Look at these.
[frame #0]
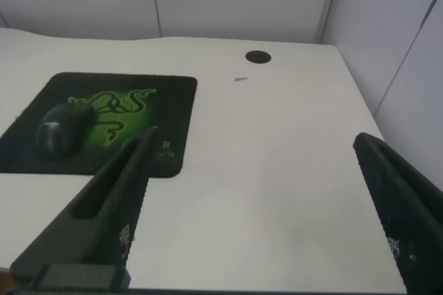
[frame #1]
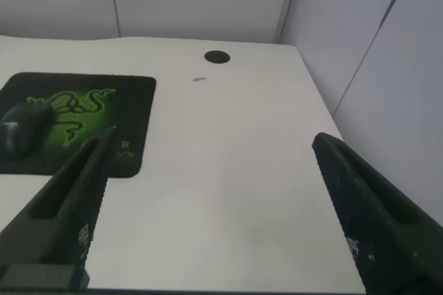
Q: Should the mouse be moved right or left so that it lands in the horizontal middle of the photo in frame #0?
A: Right.
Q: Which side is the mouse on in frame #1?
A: Left.
